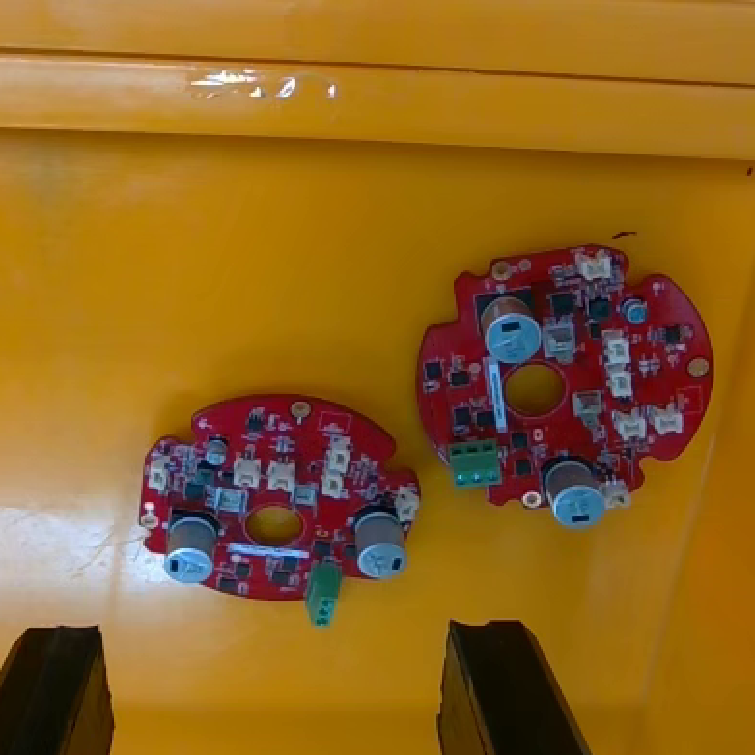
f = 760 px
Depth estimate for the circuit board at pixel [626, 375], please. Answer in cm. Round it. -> Roughly 23 cm from the viewpoint.
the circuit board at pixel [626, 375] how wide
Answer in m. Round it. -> Looks like 0.08 m.
